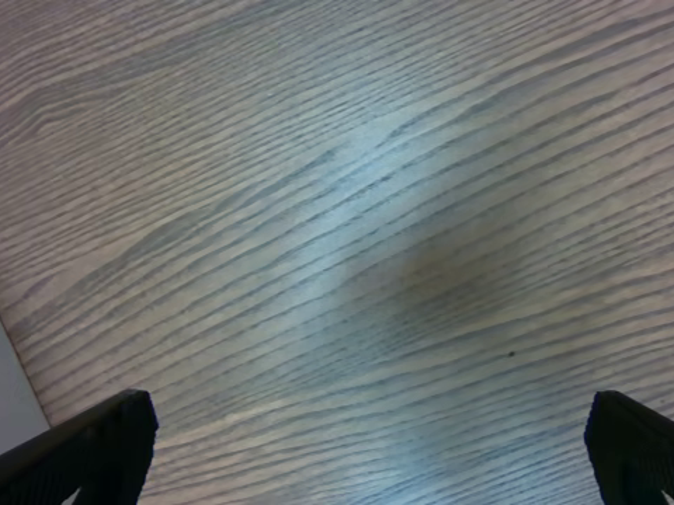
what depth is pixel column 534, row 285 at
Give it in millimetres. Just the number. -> 242
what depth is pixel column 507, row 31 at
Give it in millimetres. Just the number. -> 231
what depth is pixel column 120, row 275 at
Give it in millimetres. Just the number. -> 279
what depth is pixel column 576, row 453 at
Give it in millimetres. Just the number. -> 247
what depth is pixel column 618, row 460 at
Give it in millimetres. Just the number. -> 80
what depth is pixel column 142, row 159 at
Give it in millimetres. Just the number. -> 269
